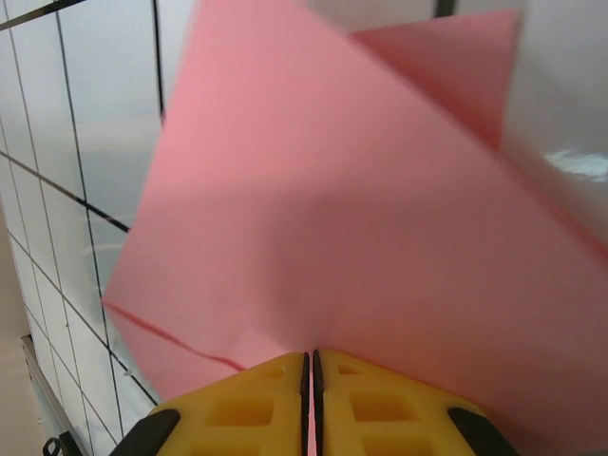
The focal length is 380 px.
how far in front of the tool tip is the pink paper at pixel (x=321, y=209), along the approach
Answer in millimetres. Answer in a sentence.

Depth-wise, along the approach, the pink paper at pixel (x=321, y=209) lies in front of the fingers by 15 millimetres.

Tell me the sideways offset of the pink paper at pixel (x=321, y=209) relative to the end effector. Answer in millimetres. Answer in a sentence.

Laterally, the pink paper at pixel (x=321, y=209) lies away from the gripper tips by 2 millimetres to the right.

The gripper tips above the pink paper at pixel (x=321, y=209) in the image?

No.

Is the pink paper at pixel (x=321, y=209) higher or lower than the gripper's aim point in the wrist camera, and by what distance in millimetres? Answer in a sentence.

Viewed through the wrist-mounted camera, the pink paper at pixel (x=321, y=209) is displaced vertically from the gripper's boresight by 37 millimetres up.

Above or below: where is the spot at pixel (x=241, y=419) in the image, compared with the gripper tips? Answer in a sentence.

The spot at pixel (x=241, y=419) appears below the gripper tips in the image.

